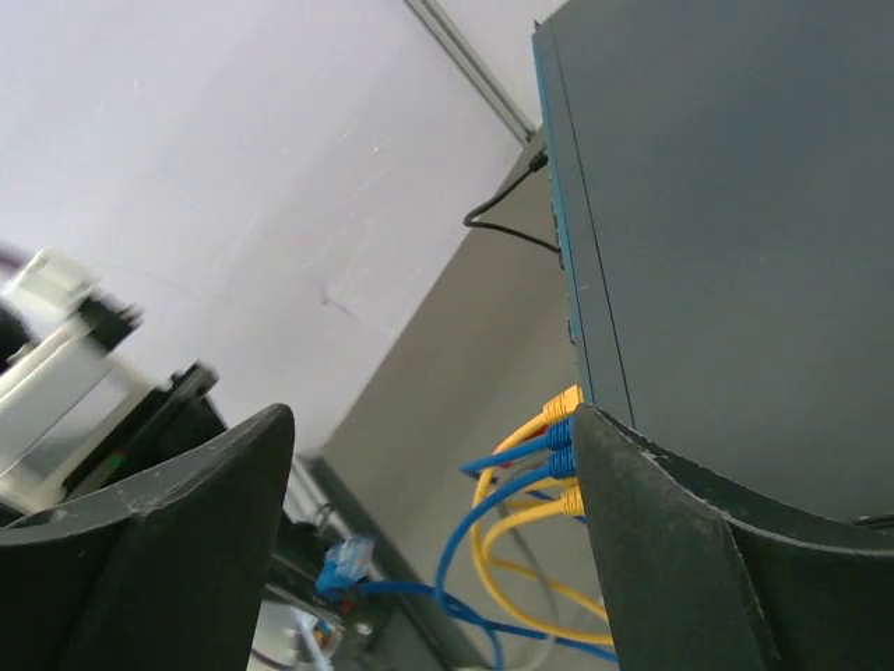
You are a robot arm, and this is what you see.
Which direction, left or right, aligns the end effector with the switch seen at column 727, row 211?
Right.
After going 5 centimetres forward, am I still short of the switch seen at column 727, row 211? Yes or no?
Yes.
